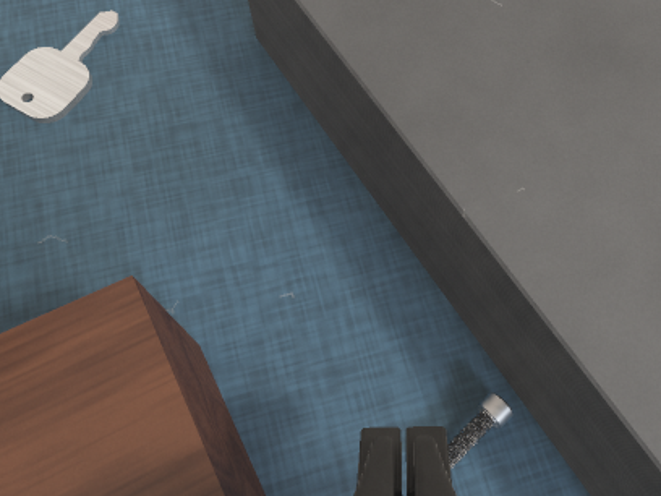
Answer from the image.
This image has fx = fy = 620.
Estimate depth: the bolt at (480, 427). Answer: 17.1 cm
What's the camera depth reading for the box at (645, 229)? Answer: 14.4 cm
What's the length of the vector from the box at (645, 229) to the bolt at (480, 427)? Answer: 7.0 cm
